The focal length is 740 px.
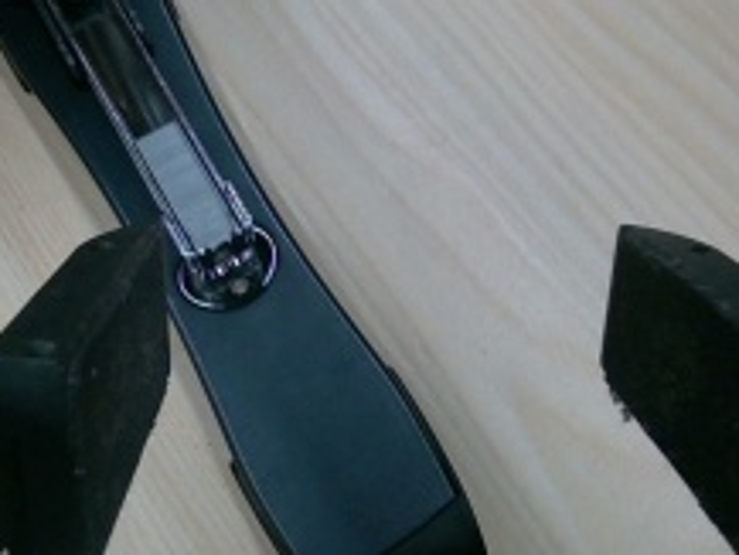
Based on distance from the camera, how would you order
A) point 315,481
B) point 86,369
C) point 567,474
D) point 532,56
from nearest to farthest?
1. point 86,369
2. point 315,481
3. point 567,474
4. point 532,56

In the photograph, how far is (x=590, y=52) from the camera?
0.804ft

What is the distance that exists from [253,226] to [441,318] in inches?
2.41

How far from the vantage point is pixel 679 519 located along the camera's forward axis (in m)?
0.213

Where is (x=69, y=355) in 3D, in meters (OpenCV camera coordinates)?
(-0.028, 0.007, 0.069)

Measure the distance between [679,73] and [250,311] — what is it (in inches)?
6.36

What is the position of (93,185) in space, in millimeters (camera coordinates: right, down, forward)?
(-84, -28, 219)

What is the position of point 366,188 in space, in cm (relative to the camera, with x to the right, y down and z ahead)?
(-0.1, -2.7, 22.7)

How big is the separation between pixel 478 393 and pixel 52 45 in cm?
16.0

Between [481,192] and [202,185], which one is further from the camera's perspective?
[481,192]

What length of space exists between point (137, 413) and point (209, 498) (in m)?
0.125

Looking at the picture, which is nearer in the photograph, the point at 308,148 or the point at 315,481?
the point at 315,481

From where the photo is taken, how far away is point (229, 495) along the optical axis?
20.3 cm

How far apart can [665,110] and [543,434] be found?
112 mm

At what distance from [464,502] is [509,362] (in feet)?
0.143

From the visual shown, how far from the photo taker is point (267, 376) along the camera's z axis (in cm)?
19.7

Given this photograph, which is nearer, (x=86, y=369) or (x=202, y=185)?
(x=86, y=369)

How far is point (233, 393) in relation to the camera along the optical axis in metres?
0.196

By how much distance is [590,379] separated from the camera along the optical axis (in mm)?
220

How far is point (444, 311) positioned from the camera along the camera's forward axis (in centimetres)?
22.0

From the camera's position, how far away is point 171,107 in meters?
0.201

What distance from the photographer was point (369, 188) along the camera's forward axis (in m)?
0.227

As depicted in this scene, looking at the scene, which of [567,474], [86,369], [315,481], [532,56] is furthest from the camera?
[532,56]
